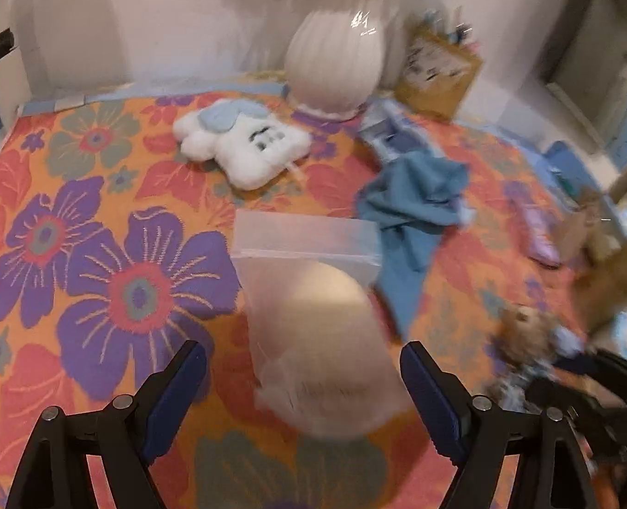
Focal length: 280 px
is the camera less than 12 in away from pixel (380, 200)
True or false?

true

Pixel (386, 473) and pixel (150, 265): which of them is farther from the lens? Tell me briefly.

Pixel (150, 265) is further away.

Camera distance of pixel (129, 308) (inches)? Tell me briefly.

4.9 in from the camera.

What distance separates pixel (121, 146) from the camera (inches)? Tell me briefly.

Roughly 7.1 in.

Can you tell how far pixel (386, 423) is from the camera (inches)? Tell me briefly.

The depth is 4.9 in.

